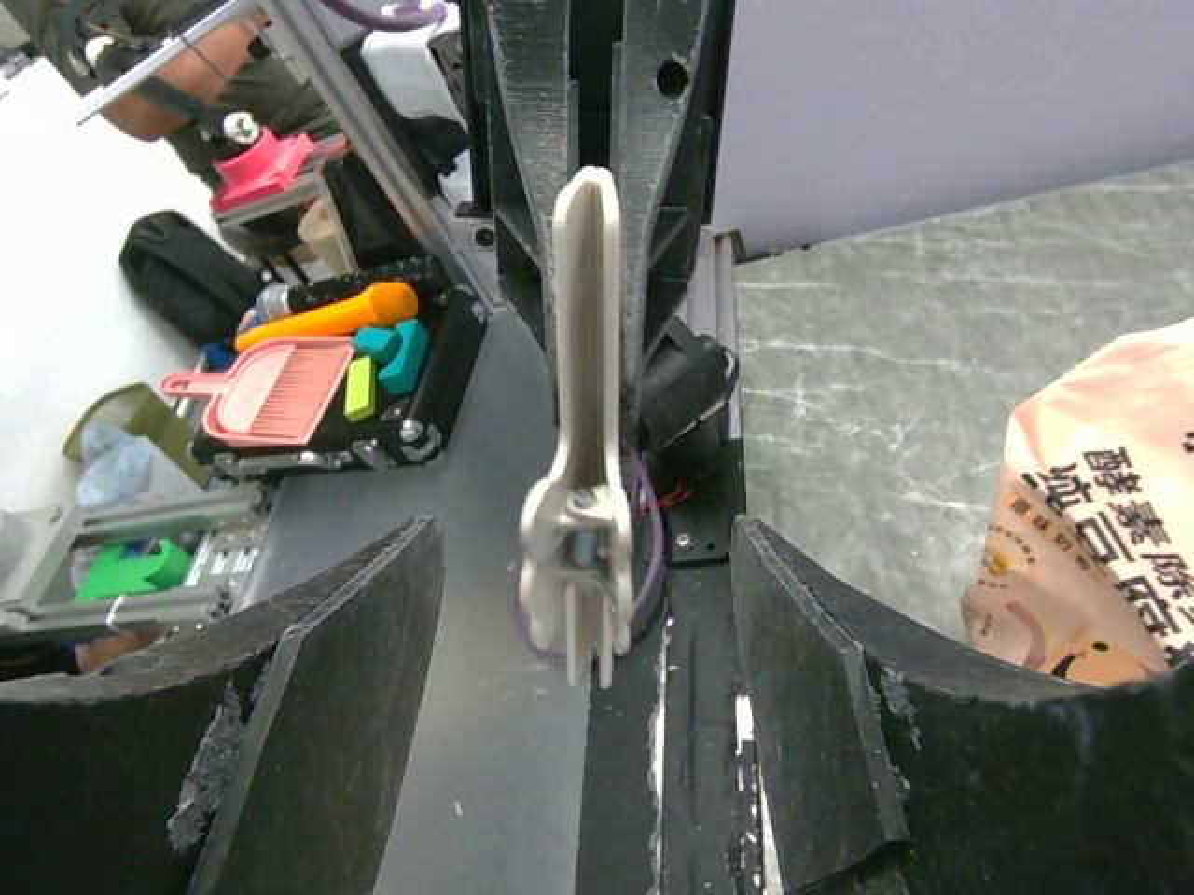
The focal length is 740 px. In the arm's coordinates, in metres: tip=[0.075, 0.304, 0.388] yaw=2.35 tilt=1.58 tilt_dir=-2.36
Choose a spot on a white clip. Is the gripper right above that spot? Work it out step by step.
White clip: pixel (573, 526)
Going straight down, the gripper lands at: (584, 534)
Offset right in the image ≈ 0.000 m
Offset up in the image ≈ -0.003 m
Image right, in the arm's axes = (cos(yaw), sin(yaw)) = (cos(2.35), sin(2.35)) = (-0.703, 0.711)
Image up, in the arm's axes = (-sin(yaw), cos(yaw)) = (-0.711, -0.703)
Move = offset right × image right + offset up × image up = 0.000 × (-0.703, 0.711) + (-0.003) × (-0.711, -0.703) = (0.002, 0.002) m
Goal = tip + move = (0.075, 0.304) + (0.002, 0.002) = (0.077, 0.306) m
Length of the move = √(0.002² + 0.002²) = 0.003 m
Lined up (within 0.02 m)? 0.003 < 0.02, so yes
